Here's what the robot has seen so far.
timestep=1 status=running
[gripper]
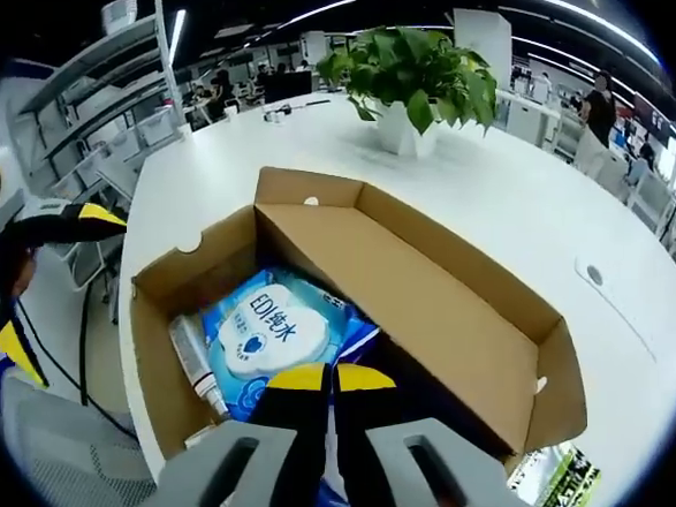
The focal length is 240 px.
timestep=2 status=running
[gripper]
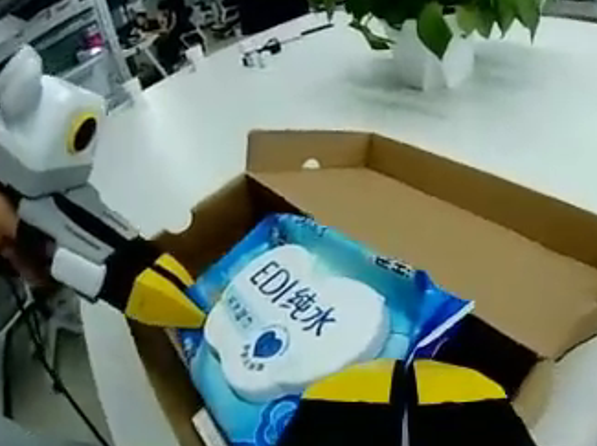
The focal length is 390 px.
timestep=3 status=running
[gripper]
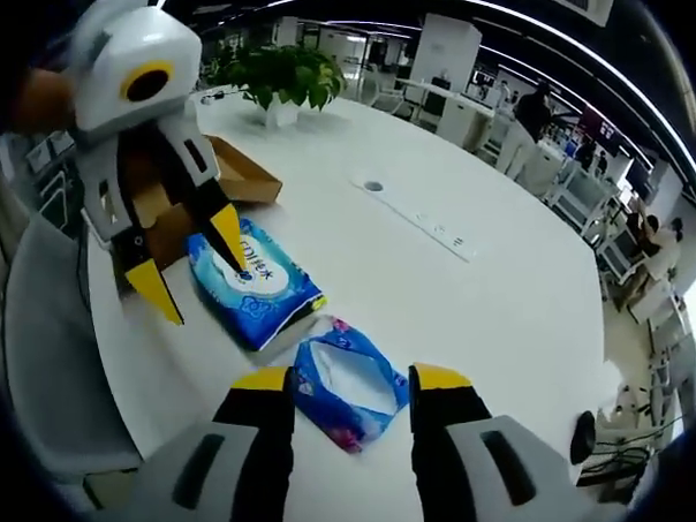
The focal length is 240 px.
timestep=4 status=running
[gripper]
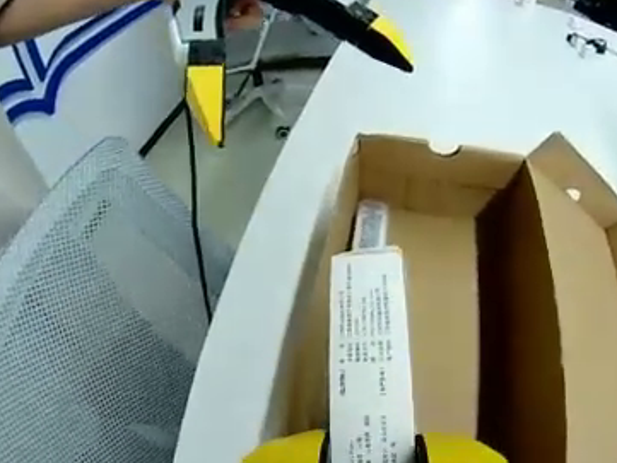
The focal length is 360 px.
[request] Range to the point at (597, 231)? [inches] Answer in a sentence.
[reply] Judging by eye, the point at (597, 231) is 11.1 in from the camera.
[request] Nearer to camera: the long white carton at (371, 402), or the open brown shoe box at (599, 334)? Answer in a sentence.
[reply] Of the long white carton at (371, 402) and the open brown shoe box at (599, 334), the shallower in depth is the long white carton.
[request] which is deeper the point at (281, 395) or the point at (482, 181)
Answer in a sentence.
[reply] Between the point at (281, 395) and the point at (482, 181), the greater distance from the camera belongs to the point at (482, 181).
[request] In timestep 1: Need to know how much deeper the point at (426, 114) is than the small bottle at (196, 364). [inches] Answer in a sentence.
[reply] The point at (426, 114) sits deeper in the scene than the small bottle at (196, 364), by 6.2 in.
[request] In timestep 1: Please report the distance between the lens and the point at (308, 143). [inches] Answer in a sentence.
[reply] Seen from the camera, the point at (308, 143) lies at a depth of 23.5 in.
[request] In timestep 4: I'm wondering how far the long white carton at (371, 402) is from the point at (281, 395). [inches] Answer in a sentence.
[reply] The direct distance between the point at (281, 395) and the long white carton at (371, 402) works out to 6.9 in.
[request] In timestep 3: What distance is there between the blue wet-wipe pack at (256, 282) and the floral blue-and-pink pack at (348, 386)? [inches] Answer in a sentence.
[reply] As the crow flies, the blue wet-wipe pack at (256, 282) to the floral blue-and-pink pack at (348, 386) is 5.9 in.
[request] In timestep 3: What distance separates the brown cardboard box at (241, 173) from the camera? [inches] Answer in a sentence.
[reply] In camera coordinates, the brown cardboard box at (241, 173) has a depth of 17.9 in.
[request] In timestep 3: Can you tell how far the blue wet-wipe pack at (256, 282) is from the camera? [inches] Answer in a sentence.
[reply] From the lens, the blue wet-wipe pack at (256, 282) is about 10.2 in away.
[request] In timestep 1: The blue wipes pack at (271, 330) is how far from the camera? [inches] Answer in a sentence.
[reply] The blue wipes pack at (271, 330) is at a depth of 6.1 in.
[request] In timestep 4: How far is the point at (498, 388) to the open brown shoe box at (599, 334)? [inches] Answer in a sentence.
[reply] Taking depth into account, the point at (498, 388) and the open brown shoe box at (599, 334) are 3.6 in apart.
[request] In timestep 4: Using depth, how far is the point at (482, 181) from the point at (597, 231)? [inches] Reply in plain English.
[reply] Straight-line distance, the point at (482, 181) to the point at (597, 231): 5.6 in.
